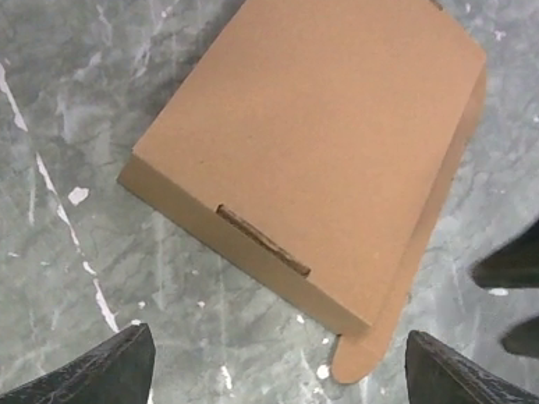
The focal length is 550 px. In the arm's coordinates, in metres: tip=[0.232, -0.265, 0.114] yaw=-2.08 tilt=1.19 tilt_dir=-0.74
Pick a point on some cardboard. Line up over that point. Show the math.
Cardboard: at (305, 149)
Spot straight below the gripper: (174, 371)
Offset right in the picture: about 0.045 m
Offset up in the picture: about 0.101 m
Picture right, in the arm's axes = (cos(yaw), sin(yaw)) = (cos(-2.08), sin(-2.08)) = (-0.487, -0.873)
Picture up, in the arm's axes = (-sin(yaw), cos(yaw)) = (0.873, -0.487)
Move = offset right * picture right + offset up * picture up = 0.045 * (-0.487, -0.873) + 0.101 * (0.873, -0.487) = (0.066, -0.088) m
New position = tip + move = (0.232, -0.265) + (0.066, -0.088) = (0.298, -0.353) m
Distance to move = sqrt(0.066^2 + (-0.088)^2) = 0.110 m
Lined up to begin with (within 0.02 m)? 0.110 >= 0.02, so no
